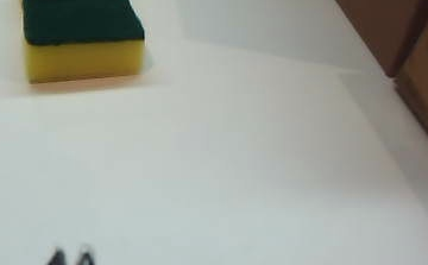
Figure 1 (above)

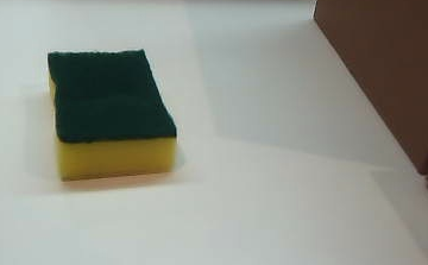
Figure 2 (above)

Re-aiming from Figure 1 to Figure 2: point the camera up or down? up
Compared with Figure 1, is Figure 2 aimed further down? no
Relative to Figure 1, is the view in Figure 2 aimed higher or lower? higher
